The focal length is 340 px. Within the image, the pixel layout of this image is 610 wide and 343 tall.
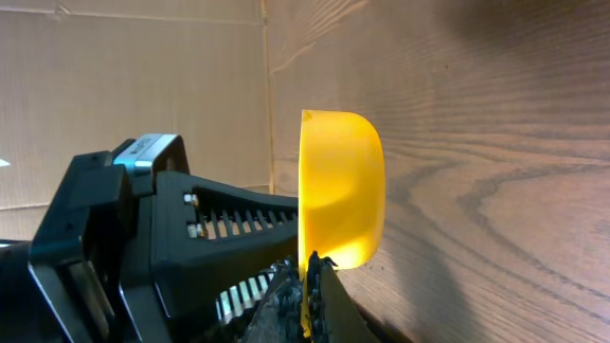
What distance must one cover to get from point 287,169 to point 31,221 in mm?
524

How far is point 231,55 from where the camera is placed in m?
0.784

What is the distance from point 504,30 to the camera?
237 mm

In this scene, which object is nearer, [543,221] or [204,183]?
[204,183]

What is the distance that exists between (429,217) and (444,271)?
49mm

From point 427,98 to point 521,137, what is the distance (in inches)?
3.92

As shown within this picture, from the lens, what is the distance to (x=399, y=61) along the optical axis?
13.71 inches

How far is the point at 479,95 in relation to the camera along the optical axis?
0.261 metres

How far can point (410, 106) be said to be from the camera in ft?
1.110

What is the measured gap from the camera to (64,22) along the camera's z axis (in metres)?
0.662

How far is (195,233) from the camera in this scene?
117 mm

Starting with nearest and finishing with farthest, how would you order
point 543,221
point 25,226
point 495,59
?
1. point 543,221
2. point 495,59
3. point 25,226

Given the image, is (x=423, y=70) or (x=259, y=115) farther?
(x=259, y=115)

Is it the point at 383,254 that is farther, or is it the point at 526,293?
the point at 383,254

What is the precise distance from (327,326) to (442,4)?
0.990 feet

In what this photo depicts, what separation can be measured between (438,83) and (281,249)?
0.236 m

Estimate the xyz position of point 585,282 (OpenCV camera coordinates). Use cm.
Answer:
(16.1, 6.4, 20.1)

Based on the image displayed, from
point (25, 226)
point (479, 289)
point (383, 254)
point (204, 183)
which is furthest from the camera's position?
point (25, 226)

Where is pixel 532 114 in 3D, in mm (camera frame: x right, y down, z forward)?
(146, -36, 223)

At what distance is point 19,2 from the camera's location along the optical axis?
2.082ft

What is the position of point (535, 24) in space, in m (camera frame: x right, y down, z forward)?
(0.144, -0.092, 0.217)

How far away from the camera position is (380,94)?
385 mm

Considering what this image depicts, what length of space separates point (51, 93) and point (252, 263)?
2.460ft
